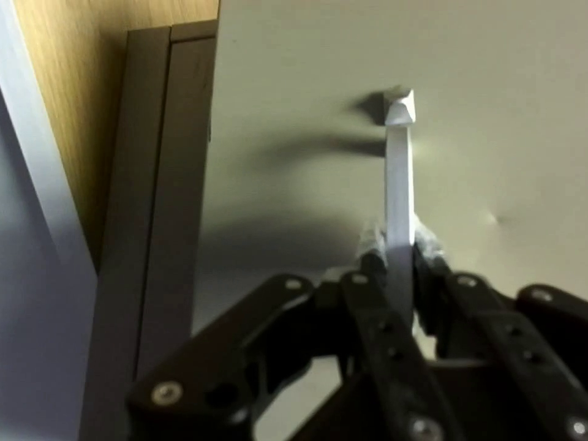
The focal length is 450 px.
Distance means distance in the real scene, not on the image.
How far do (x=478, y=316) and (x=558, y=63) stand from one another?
0.471ft

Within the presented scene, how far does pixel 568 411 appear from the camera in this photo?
7.2 centimetres

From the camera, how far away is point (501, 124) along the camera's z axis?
192mm

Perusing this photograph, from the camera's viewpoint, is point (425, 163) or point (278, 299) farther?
point (425, 163)

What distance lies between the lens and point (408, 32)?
0.677 feet

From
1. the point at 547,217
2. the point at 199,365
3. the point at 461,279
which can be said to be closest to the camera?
the point at 199,365

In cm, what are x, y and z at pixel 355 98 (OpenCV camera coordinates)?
(2.8, -5.6, 20.6)

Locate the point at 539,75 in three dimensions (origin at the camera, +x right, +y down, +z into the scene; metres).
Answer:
(0.106, -0.063, 0.193)

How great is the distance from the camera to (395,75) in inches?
8.03

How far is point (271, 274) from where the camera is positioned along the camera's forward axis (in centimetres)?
20.1

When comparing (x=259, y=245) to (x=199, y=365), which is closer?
(x=199, y=365)

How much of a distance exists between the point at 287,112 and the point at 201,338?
0.14 meters

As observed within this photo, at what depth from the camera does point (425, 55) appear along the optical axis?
0.666 ft

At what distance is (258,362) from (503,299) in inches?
2.78

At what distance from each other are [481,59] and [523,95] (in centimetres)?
2.5

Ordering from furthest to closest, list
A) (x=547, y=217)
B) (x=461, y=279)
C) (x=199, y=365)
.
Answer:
(x=547, y=217) > (x=461, y=279) > (x=199, y=365)

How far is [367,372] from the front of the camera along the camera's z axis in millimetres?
86

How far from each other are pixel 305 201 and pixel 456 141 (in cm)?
7.1

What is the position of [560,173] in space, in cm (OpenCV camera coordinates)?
(11.1, -2.0, 18.5)

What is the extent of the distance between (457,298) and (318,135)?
0.355 feet

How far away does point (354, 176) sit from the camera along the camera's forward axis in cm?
20.0

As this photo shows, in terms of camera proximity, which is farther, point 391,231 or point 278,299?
point 391,231

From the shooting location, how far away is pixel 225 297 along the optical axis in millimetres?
204
